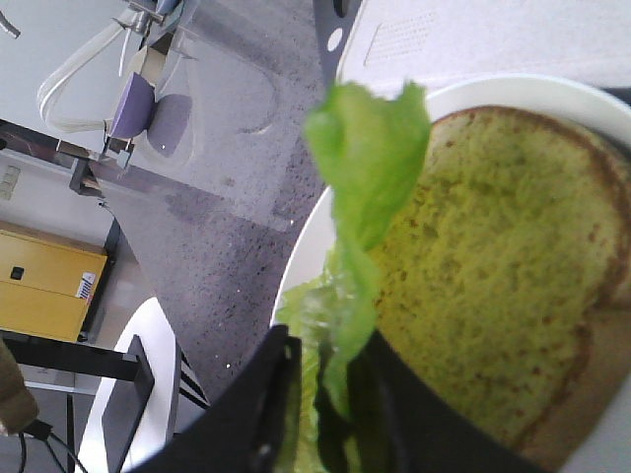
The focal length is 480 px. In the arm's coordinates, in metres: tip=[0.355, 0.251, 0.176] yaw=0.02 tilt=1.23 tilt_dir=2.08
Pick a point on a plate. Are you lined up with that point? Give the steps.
Plate: pixel (573, 101)
Going straight down, the gripper lands at: (447, 389)
Error right in the image ≈ 0.059 m
Error up in the image ≈ 0.064 m
Image right, in the arm's axes = (cos(yaw), sin(yaw)) = (cos(0.02), sin(0.02)) = (1.000, 0.020)
Image up, in the arm's axes = (-sin(yaw), cos(yaw)) = (-0.020, 1.000)
Move = error right × image right + error up × image up = 0.059 × (1.000, 0.020) + 0.064 × (-0.020, 1.000) = (0.058, 0.065) m
New position = tip + move = (0.355, 0.251) + (0.058, 0.065) = (0.413, 0.316) m
Length of the move = √(0.058² + 0.065²) = 0.087 m
Lined up (within 0.02 m)? 0.087 ≥ 0.02, so no
